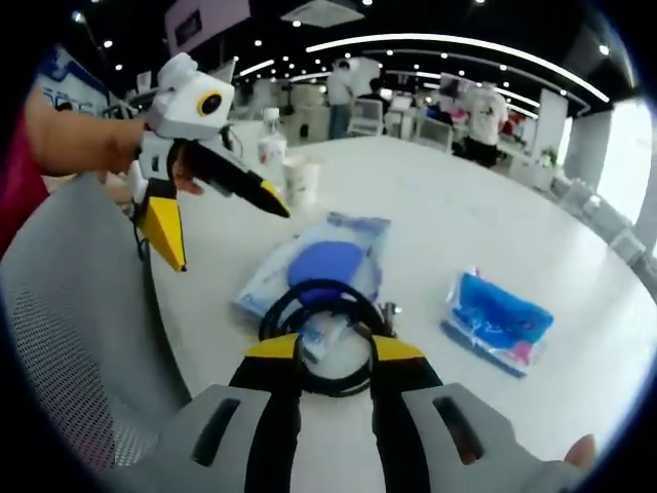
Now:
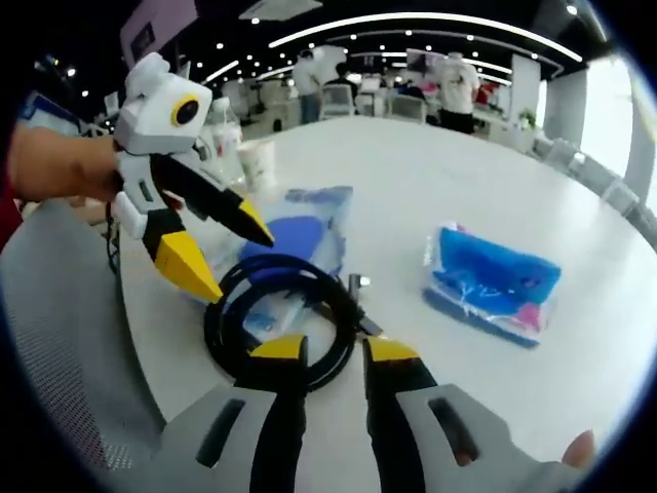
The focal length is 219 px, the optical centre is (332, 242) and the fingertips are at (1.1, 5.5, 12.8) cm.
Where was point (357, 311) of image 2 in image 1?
[392, 334]
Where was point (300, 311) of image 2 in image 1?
[344, 330]
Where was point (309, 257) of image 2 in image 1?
[349, 281]
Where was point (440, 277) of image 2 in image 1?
[458, 314]
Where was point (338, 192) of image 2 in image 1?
[377, 223]
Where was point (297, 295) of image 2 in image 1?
[341, 315]
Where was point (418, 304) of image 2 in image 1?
[437, 333]
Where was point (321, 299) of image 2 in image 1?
[360, 320]
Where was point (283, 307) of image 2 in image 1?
[329, 325]
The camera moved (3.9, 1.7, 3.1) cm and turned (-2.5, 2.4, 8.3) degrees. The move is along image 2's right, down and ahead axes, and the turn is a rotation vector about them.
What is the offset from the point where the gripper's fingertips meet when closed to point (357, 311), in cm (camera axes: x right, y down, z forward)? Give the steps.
Match in image 1: (392, 334)
Lens distortion: too large to triangulate
Estimated depth: about 15.1 cm
Right of the camera: about 1.8 cm
Down from the camera: about 5.0 cm
From the fingertips = (right, down, depth) - fingertips = (1.8, 5.0, 15.1) - (1.1, 5.5, 12.8) = (0.7, -0.5, 2.3) cm
Between the fingers? no
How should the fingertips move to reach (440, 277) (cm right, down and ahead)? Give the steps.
Match in image 1: (458, 314)
Lens distortion: too large to triangulate
Estimated depth: about 16.8 cm
Right of the camera: about 9.2 cm
Down from the camera: about 3.0 cm
From the fingertips = (right, down, depth) - fingertips = (9.2, 3.0, 16.8) - (1.1, 5.5, 12.8) = (8.1, -2.5, 4.0) cm
Between the fingers? no
